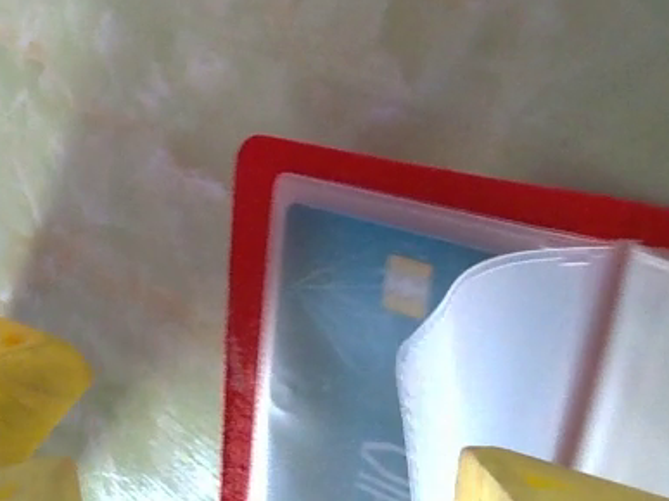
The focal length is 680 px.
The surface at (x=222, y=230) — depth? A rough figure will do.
~0.18m
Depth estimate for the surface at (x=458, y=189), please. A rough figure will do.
~0.12m
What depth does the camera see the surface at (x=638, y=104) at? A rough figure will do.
~0.11m
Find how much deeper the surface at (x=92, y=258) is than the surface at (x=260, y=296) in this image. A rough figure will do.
~0.07m
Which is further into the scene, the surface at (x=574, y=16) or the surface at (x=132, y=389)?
the surface at (x=132, y=389)
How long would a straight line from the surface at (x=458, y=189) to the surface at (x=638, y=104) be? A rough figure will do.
~0.03m
